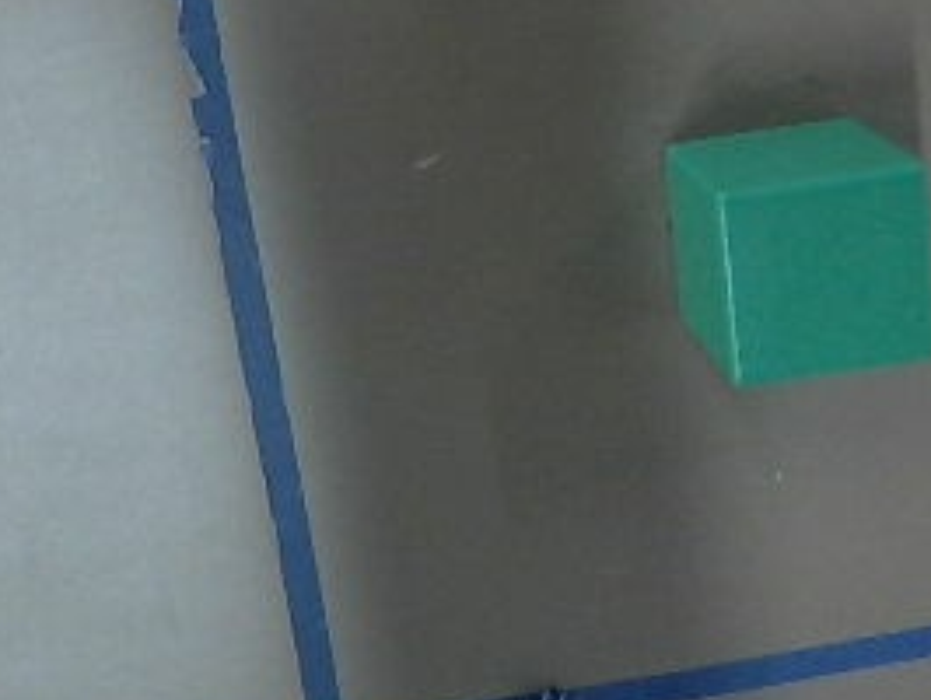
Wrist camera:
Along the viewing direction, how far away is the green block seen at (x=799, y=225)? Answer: ~14.5 in
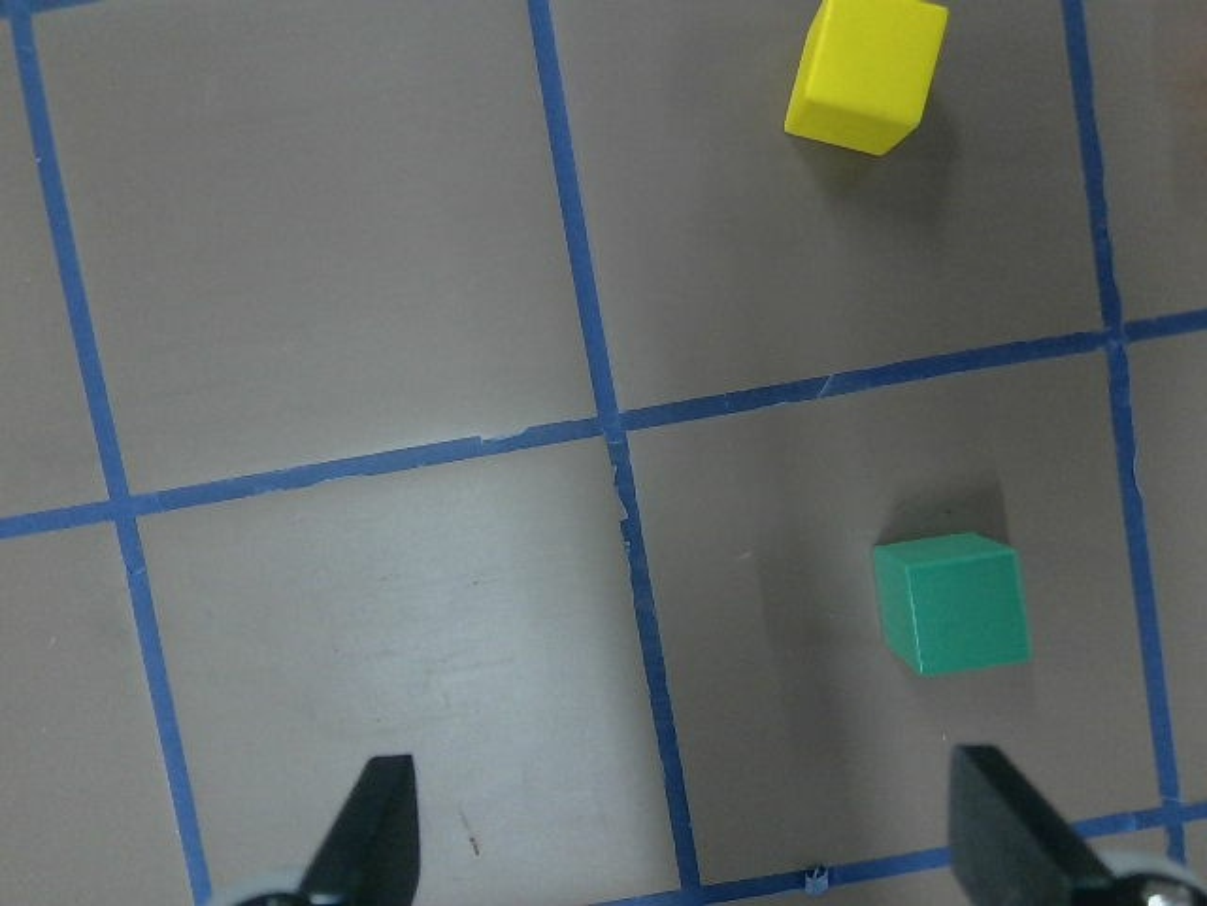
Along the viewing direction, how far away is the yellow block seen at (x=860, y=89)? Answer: ~14.0 in
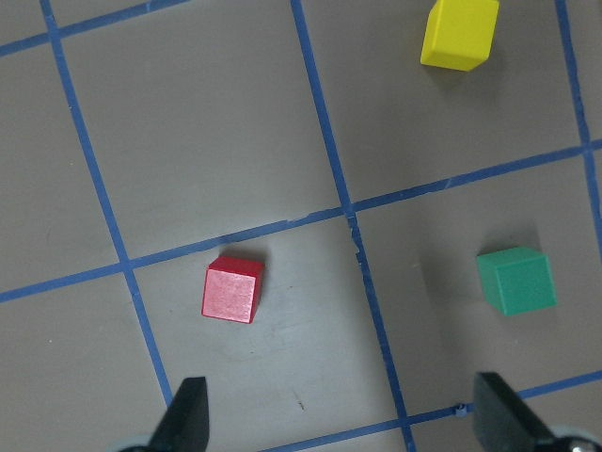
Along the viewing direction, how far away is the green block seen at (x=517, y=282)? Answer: ~15.4 in
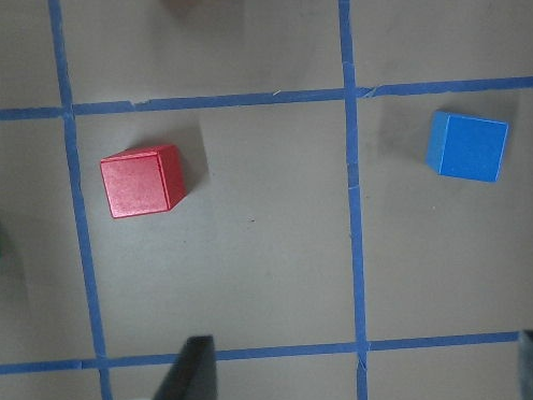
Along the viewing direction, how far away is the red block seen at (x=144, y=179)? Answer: ~15.4 in
